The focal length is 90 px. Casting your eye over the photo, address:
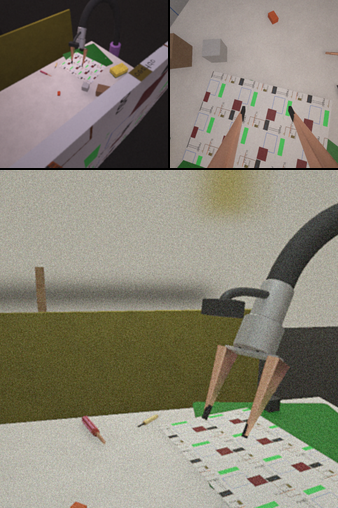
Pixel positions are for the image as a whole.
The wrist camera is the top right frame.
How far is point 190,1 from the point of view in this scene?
11.38 inches

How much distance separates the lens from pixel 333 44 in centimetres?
22.4

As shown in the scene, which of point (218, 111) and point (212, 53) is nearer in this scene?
point (212, 53)

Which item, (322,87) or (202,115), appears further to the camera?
(202,115)

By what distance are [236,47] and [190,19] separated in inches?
6.75

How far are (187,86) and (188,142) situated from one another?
133mm

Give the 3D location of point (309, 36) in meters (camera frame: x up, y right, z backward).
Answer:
(0.127, 0.148, -0.233)

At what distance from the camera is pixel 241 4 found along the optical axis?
269mm

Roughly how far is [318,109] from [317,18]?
0.241 meters

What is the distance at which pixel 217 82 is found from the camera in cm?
24.1

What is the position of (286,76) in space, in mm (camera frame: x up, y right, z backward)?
(20, 81, -227)

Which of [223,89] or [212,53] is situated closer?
[212,53]

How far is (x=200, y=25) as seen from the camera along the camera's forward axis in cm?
27.3

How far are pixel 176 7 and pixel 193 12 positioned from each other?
0.213 metres

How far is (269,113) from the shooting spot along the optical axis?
0.714ft

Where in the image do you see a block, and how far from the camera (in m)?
(272, 17), 0.238 m

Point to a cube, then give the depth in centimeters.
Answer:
[214,50], 21.1 centimeters

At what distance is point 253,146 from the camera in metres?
0.213

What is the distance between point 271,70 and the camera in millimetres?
233
